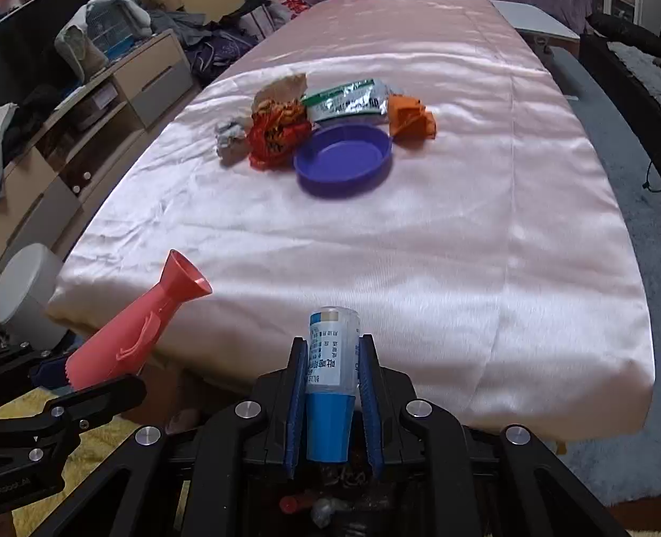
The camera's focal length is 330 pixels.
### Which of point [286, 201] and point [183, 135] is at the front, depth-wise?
point [286, 201]

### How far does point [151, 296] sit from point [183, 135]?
32 cm

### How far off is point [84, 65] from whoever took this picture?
101 cm

